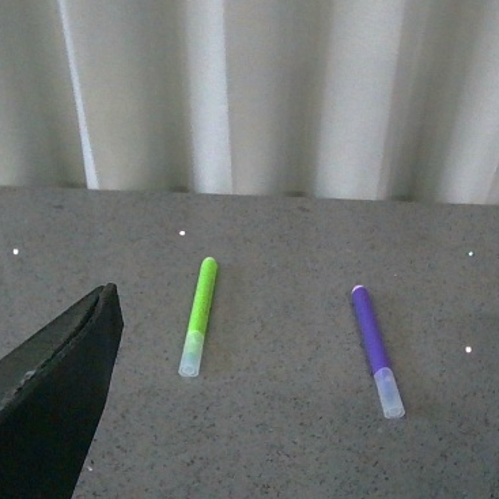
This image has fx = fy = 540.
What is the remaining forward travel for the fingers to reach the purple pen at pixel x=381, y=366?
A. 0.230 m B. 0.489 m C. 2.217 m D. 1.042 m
A. 0.230 m

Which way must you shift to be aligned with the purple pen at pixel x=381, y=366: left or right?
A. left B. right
B. right

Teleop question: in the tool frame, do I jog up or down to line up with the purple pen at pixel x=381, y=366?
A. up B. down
B. down

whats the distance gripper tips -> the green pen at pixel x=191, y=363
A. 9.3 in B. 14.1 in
B. 14.1 in

